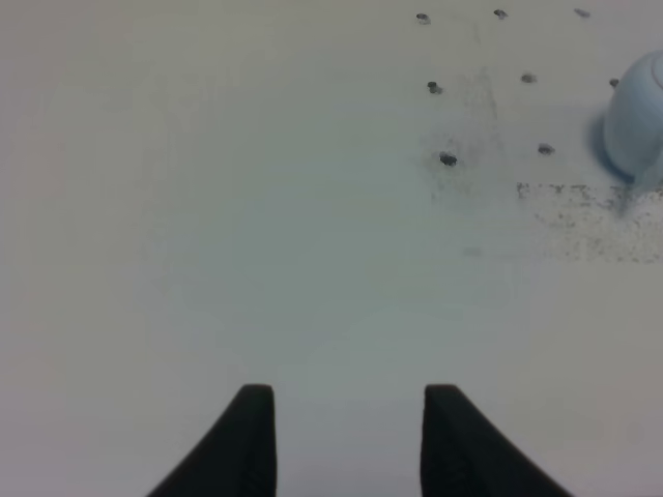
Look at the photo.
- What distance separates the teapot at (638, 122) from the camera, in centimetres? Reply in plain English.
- 39.2 centimeters.
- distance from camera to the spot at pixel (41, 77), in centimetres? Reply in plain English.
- It's about 43.3 centimeters away.
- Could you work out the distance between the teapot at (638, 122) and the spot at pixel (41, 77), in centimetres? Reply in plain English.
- approx 39.2 centimeters
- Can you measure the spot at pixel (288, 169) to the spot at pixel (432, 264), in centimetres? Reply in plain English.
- Looks like 11.2 centimeters.
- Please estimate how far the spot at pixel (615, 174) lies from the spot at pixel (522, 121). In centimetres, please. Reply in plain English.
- 7.2 centimeters
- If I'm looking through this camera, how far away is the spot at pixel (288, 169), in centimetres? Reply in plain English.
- Depth: 40.7 centimeters.
